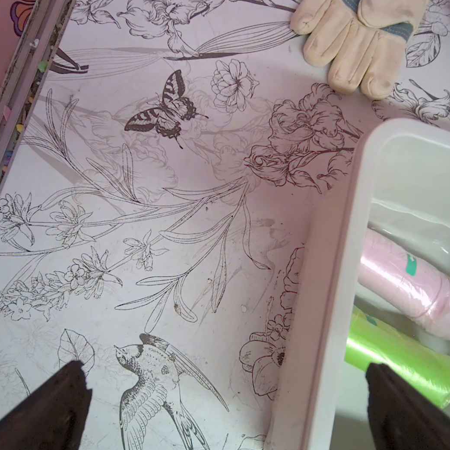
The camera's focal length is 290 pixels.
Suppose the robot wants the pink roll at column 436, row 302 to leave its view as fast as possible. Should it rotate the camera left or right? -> left
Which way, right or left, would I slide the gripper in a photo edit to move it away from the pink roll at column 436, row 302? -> left
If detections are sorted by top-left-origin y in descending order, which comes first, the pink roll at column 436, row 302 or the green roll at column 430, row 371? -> the green roll
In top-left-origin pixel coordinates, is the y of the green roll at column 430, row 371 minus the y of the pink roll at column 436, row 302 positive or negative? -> positive
